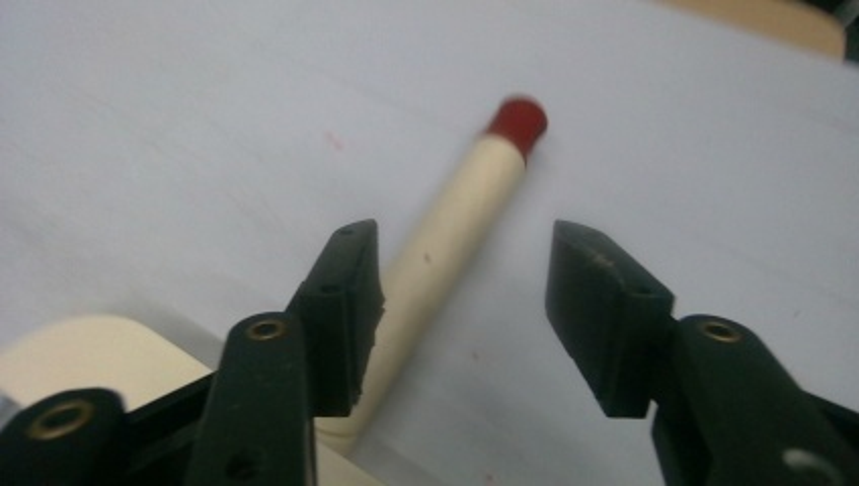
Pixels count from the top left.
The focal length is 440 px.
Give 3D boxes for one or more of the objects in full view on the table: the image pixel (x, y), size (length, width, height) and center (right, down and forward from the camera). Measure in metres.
1. wooden stick with red tip: [422, 276]; [0.149, 0.023, 0.017]; [0.005, 0.000, 0.161] m

